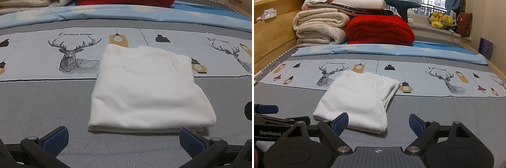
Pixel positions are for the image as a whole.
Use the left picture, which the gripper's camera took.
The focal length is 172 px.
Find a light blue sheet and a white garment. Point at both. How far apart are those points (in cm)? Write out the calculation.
Light blue sheet: at (129, 15), depth ≈ 75.4 cm
White garment: at (148, 89), depth ≈ 34.3 cm
Difference across the image ≈ 34.3 cm
Depth difference = 75.4 − 34.3 = 41.1 cm
Distance = √(difference across the image² + depth difference²) = √(34.3² + 41.1²) = 53.5 cm
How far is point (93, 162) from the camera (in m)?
0.267
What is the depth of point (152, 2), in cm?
89.6
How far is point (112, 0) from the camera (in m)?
0.855
